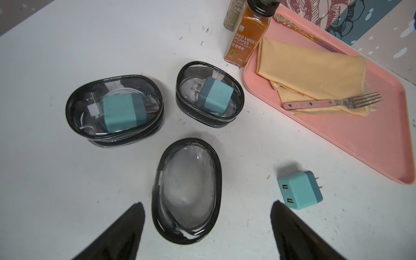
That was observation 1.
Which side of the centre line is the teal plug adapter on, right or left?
right

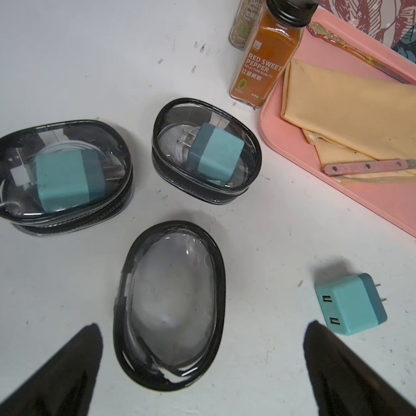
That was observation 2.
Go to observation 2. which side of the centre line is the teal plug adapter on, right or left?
right

